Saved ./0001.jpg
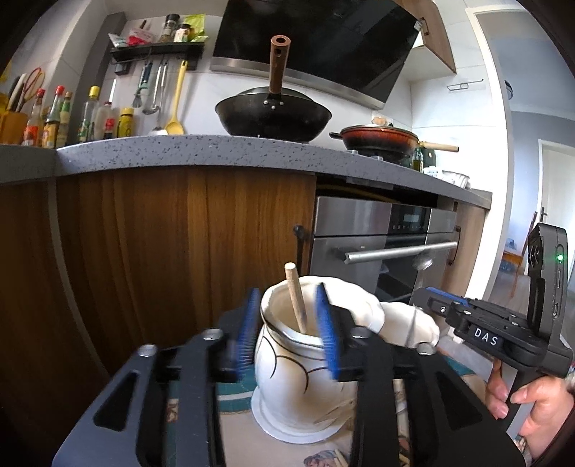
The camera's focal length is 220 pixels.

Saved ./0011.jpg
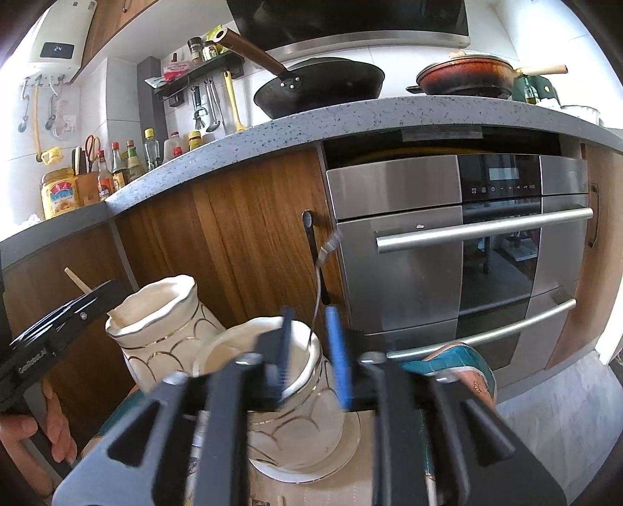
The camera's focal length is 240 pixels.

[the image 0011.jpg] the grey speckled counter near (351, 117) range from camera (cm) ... 26.6
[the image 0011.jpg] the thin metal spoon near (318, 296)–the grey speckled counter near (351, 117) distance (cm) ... 27.0
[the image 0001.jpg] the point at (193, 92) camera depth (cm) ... 69.8
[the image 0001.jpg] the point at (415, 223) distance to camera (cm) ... 52.9
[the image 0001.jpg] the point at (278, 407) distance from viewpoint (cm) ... 13.0
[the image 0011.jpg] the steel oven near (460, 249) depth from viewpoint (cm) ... 33.0
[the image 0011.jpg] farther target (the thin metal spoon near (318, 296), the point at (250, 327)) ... thin metal spoon near (318, 296)
